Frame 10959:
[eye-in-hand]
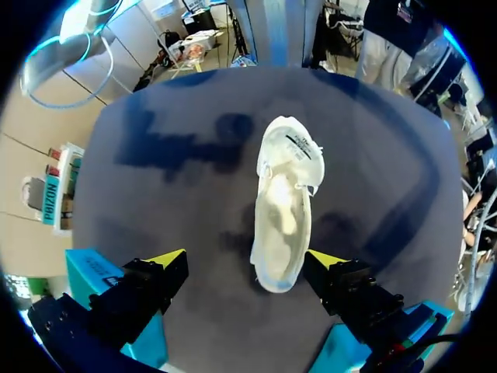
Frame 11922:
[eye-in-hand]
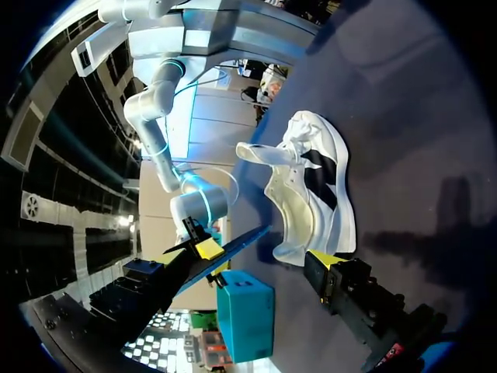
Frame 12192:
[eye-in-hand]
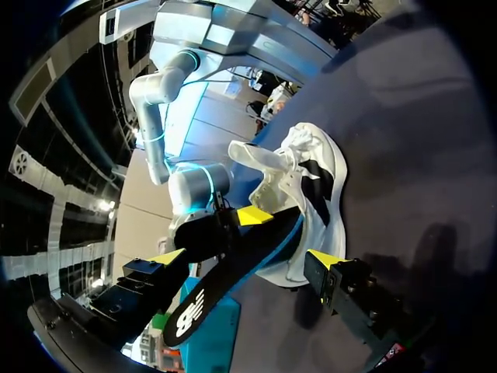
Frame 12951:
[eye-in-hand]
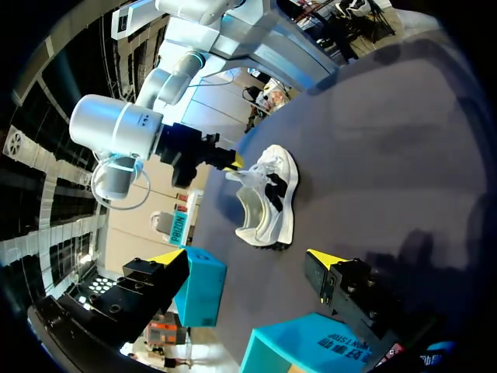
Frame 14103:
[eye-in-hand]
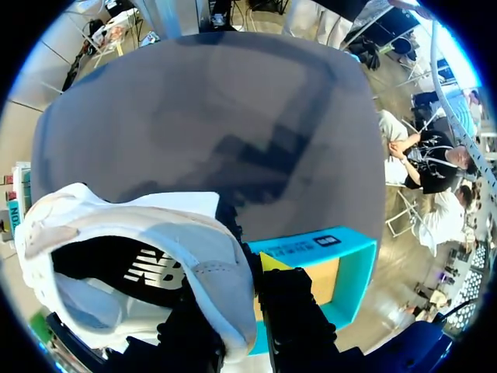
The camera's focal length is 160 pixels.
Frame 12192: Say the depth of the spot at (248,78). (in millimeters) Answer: 2306mm
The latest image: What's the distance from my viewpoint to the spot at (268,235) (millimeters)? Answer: 393mm
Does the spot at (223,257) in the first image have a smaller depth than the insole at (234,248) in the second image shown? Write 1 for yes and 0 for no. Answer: 0
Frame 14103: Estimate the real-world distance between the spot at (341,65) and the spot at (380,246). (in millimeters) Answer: 696mm
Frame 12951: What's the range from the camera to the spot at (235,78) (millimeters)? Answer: 2561mm
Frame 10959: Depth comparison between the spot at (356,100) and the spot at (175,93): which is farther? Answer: the spot at (175,93)
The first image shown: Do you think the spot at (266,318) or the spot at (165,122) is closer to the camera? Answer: the spot at (266,318)
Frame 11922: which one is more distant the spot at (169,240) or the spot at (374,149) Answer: the spot at (169,240)
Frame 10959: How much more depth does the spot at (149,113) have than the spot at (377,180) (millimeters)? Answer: 145mm
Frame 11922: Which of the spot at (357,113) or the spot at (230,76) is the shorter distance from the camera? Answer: the spot at (357,113)
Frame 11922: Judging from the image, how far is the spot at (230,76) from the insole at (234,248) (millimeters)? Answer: 3111mm
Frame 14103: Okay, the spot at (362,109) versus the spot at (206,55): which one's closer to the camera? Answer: the spot at (206,55)
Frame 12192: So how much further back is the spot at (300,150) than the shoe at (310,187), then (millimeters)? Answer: 40mm
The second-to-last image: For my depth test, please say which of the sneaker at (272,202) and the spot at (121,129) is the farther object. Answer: the sneaker at (272,202)
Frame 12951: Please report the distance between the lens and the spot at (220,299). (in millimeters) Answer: 541mm
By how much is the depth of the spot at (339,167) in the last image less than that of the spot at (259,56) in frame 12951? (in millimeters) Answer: 199mm
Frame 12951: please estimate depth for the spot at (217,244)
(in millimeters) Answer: 721mm
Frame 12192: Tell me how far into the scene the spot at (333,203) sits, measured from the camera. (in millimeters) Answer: 209mm
